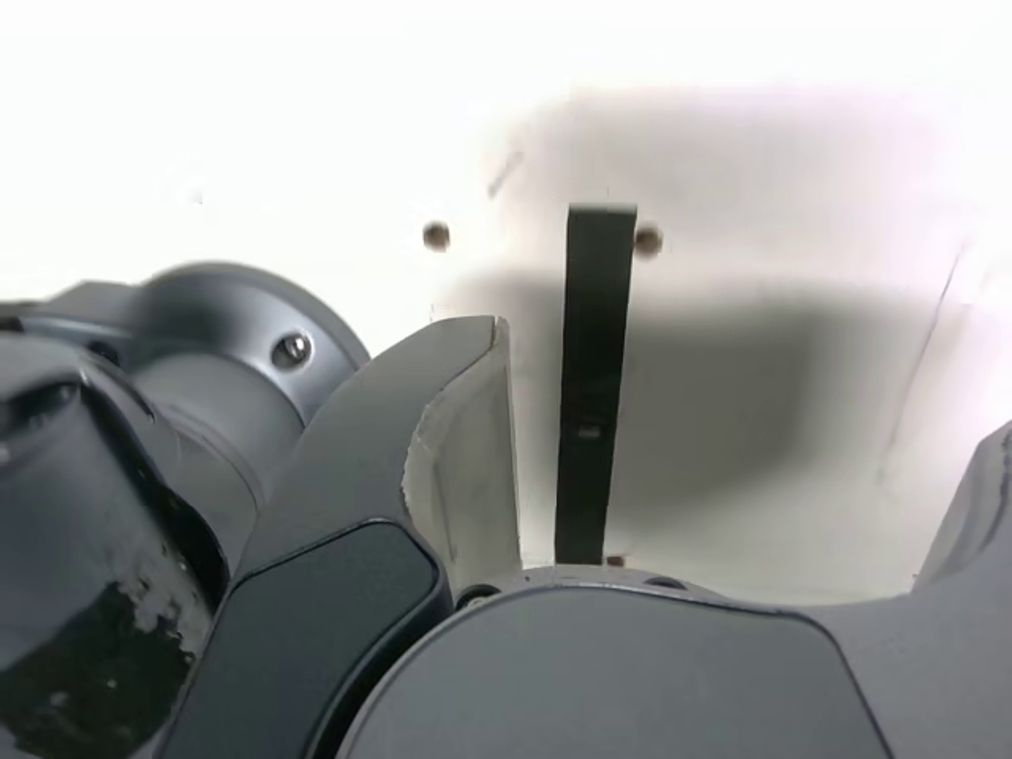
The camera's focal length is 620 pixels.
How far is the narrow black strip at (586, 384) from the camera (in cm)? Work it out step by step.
True span: about 2.0 cm
Opposite edges: (562, 384), (620, 386)
Span in pixels = sqrt((620 - 562)^2 + (386 - 384)^2) = 58 px
Depth = focal length * true span / span in pixels = 620 * 2.0 / 58 = 21.4 cm
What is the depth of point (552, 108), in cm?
16.9
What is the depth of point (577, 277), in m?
0.193
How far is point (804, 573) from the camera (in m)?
0.244
